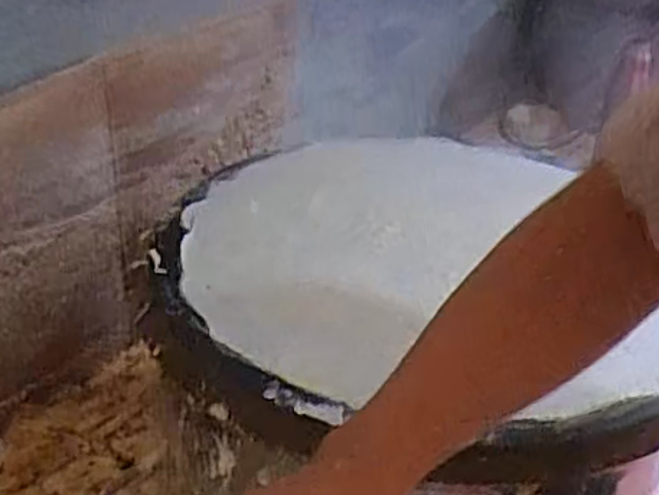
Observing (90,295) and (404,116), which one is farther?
(404,116)

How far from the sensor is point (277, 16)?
1.073m

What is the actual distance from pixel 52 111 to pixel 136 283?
198 millimetres

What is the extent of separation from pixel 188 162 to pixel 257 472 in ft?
1.583

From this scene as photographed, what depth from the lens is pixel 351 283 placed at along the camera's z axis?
28.78 inches

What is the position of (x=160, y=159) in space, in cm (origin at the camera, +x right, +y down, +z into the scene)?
(-19.7, -10.3, 98.7)

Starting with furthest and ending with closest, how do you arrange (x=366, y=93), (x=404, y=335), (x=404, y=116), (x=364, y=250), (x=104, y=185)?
1. (x=404, y=116)
2. (x=366, y=93)
3. (x=104, y=185)
4. (x=364, y=250)
5. (x=404, y=335)

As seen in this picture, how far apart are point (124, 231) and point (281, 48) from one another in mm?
327

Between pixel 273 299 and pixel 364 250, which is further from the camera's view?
pixel 364 250

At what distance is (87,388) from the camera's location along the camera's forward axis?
98.5 cm

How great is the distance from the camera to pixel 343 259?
29.97 inches

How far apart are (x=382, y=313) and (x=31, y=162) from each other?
0.385 metres

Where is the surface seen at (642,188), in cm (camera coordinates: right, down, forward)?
(14.3, -2.7, 37.4)

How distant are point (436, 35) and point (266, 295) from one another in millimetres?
840

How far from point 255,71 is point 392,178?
28.2 centimetres

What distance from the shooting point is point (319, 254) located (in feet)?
2.520

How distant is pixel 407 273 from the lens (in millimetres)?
742

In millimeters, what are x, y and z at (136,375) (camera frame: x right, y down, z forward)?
(-235, 157, 1027)

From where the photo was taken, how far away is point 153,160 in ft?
3.211

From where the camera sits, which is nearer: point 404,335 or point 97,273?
point 404,335

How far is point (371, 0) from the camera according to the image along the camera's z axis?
1243mm

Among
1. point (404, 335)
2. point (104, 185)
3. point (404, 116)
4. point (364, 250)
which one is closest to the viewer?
point (404, 335)

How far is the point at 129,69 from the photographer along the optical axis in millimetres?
893
